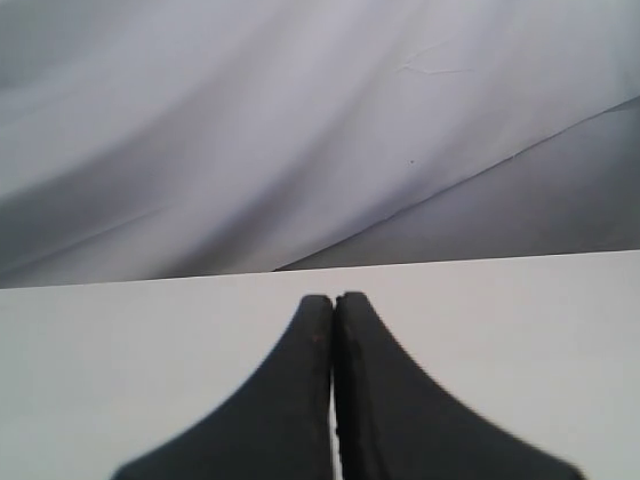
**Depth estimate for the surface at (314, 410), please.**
~74 millimetres

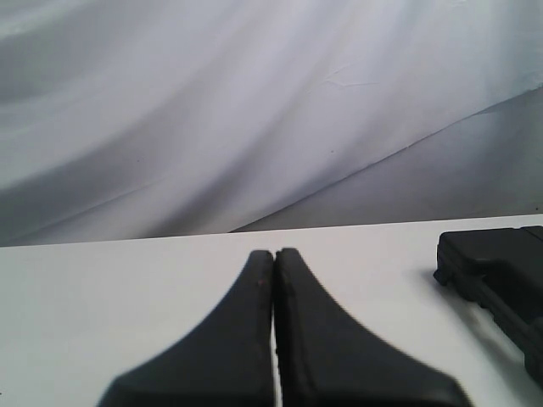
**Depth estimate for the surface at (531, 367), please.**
~377 millimetres

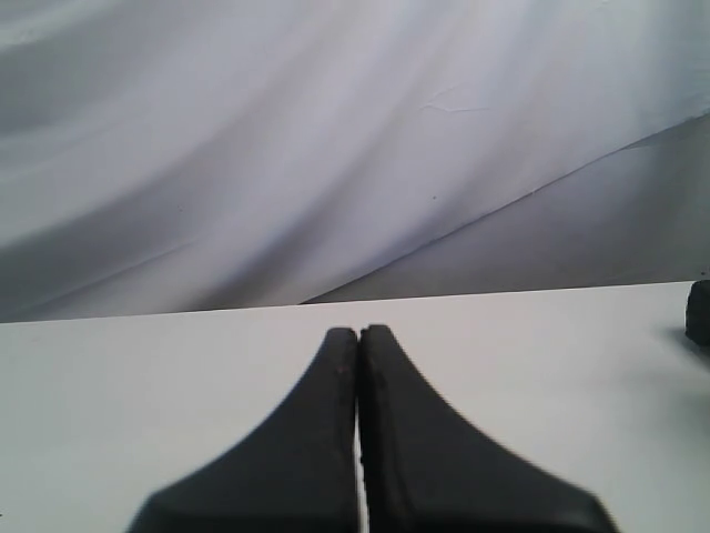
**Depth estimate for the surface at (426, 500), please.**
~55 millimetres

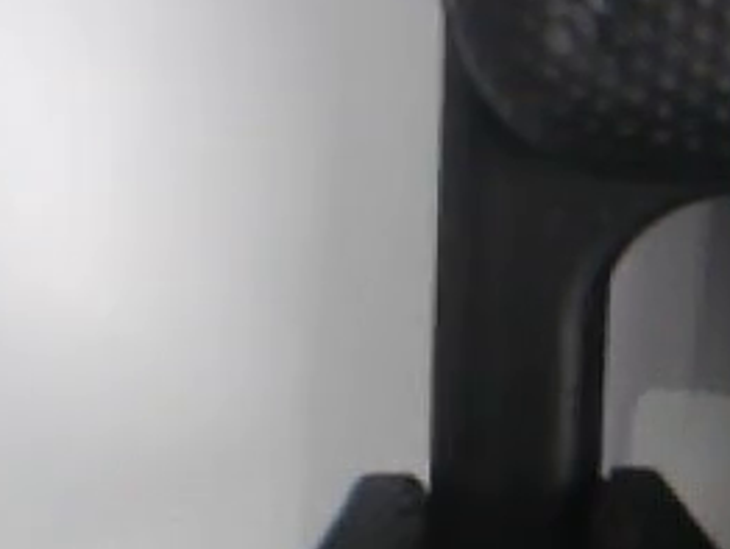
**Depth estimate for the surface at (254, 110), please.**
~156 millimetres

